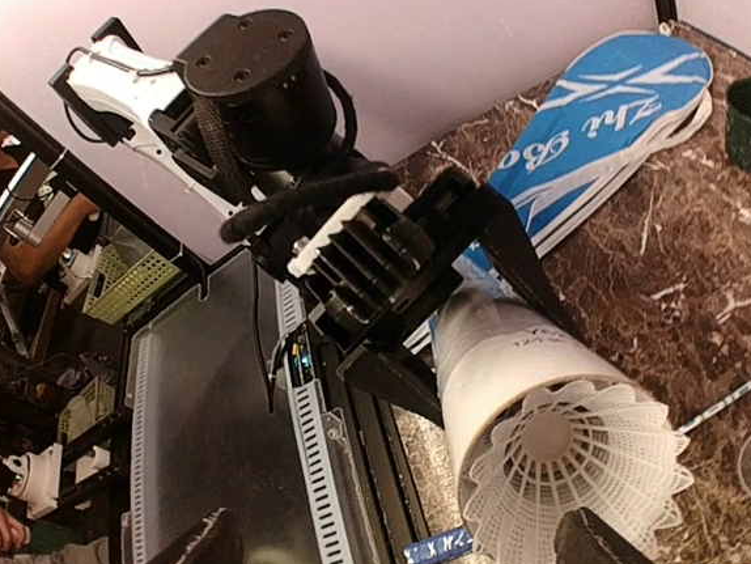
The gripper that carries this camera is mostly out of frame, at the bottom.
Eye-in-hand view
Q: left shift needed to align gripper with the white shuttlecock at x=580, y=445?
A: No
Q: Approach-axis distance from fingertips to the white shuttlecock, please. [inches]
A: About 1.4 inches.
